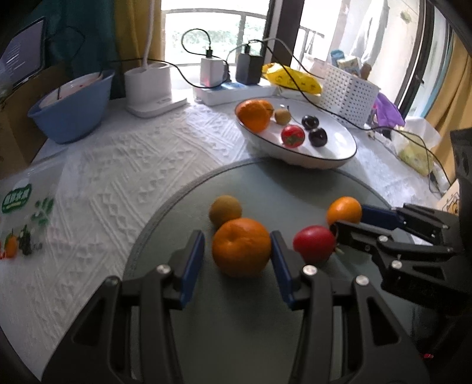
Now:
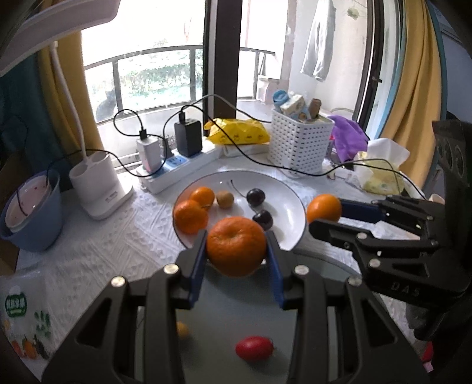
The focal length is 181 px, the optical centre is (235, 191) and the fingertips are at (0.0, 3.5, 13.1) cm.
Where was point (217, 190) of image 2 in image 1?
[276, 108]
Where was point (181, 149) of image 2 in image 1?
[240, 78]
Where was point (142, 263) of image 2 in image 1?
[190, 150]
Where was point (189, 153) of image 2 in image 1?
[248, 81]
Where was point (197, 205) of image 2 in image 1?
[262, 105]
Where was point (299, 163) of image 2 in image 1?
[347, 112]
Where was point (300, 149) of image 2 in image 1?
[350, 99]
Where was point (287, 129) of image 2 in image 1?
[341, 81]
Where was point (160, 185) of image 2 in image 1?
[217, 99]
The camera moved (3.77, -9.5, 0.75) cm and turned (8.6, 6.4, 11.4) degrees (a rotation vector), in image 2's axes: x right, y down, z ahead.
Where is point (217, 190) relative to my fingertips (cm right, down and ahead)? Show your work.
In image 1: (276, 108)
Lens distortion: too large to triangulate
Estimated depth ≈ 28.8 cm
Right of the camera ≈ -2.7 cm
Down from the camera ≈ -0.1 cm
Offset = (right, down, depth) − fingertips = (-2.7, -0.1, 28.8) − (0.0, 3.5, 13.1) = (-2.7, -3.6, 15.7) cm
Between the fingers? no
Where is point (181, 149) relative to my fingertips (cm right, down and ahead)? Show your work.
In image 1: (240, 78)
Lens distortion: too large to triangulate
Estimated depth ≈ 33.8 cm
Right of the camera ≈ -10.4 cm
Down from the camera ≈ -8.1 cm
Offset = (right, down, depth) − fingertips = (-10.4, -8.1, 33.8) − (0.0, 3.5, 13.1) = (-10.4, -11.6, 20.7) cm
Between the fingers? no
